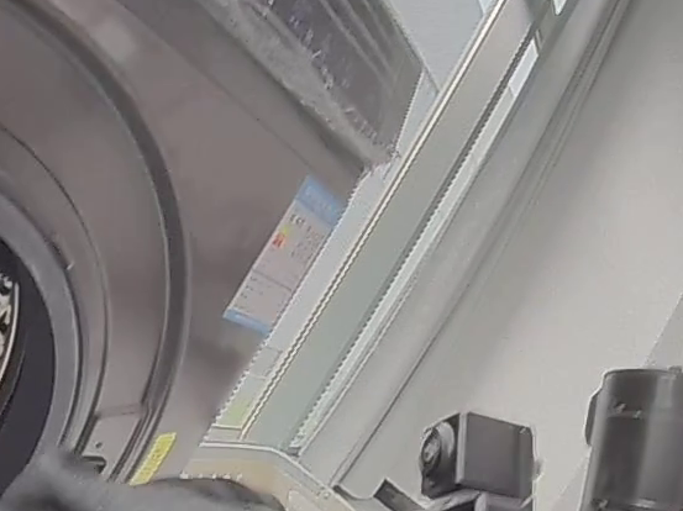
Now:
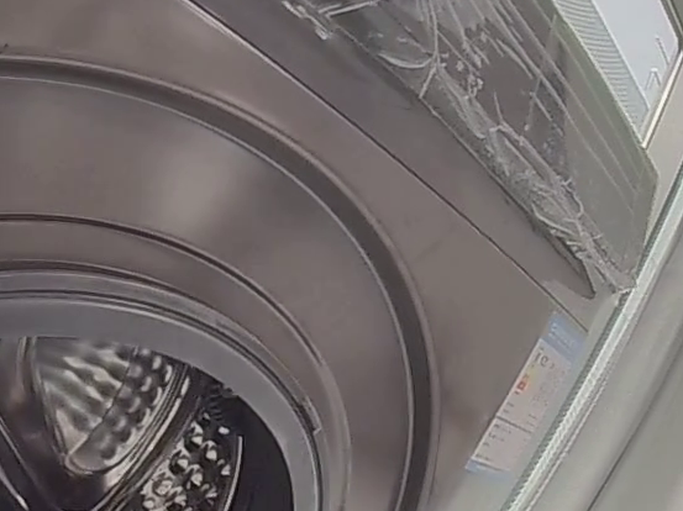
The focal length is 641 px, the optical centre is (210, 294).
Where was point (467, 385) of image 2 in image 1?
[214, 235]
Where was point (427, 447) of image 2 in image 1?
[183, 294]
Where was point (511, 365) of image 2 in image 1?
[268, 223]
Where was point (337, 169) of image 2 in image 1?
[83, 24]
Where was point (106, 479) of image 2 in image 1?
out of view
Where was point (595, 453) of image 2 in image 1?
[405, 344]
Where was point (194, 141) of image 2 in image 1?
out of view
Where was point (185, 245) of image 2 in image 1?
out of view
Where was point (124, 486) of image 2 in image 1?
out of view
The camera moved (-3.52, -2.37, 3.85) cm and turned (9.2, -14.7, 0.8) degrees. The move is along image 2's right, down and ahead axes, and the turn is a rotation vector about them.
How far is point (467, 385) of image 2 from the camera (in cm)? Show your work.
Match in image 1: (214, 235)
Lens distortion: too large to triangulate
Depth by eye ≈ 33.6 cm
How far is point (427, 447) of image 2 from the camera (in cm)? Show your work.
Match in image 1: (183, 294)
Lens distortion: too large to triangulate
Depth by eye ≈ 34.1 cm
